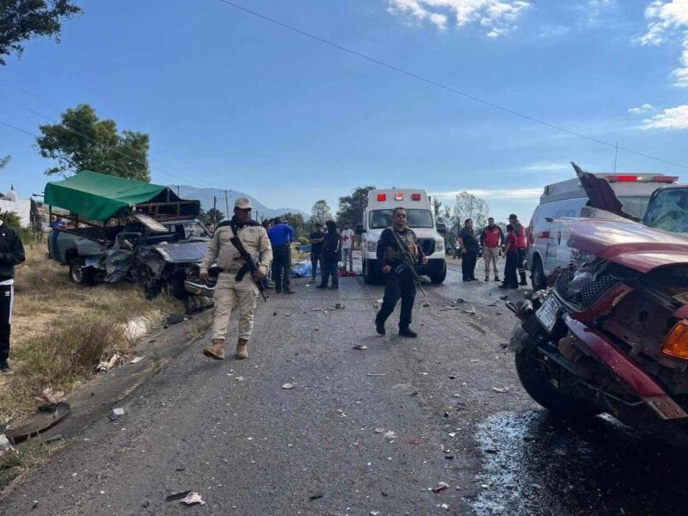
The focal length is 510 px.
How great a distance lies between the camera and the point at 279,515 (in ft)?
9.11

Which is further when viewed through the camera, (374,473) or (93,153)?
(93,153)

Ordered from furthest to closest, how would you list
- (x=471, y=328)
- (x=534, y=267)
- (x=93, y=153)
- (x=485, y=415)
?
1. (x=93, y=153)
2. (x=534, y=267)
3. (x=471, y=328)
4. (x=485, y=415)

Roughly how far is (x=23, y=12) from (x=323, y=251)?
32.7 feet

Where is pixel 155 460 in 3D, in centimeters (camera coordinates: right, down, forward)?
(-128, 138, 350)

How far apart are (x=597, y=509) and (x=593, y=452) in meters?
0.77

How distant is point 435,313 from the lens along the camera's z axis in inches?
361

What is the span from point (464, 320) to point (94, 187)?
10125mm

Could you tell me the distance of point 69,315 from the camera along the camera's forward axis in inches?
336

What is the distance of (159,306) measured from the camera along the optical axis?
32.5 ft

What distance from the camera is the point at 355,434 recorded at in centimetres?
385

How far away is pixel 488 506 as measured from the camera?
2.84m

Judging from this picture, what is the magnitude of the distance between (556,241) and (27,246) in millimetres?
18787

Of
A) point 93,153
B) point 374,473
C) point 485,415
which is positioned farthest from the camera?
point 93,153

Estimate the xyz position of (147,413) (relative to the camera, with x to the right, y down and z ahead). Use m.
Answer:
(-1.69, 1.33, 4.41)

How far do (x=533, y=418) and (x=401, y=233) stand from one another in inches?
147

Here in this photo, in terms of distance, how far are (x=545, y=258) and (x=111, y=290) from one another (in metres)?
9.03

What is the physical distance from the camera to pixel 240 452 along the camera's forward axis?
3.57 meters

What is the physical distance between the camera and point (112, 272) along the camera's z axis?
11.2 meters

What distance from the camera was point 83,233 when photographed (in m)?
13.3

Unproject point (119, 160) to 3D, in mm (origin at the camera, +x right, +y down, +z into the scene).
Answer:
(-14236, -6203, 32656)

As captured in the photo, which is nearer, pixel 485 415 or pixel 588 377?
pixel 588 377
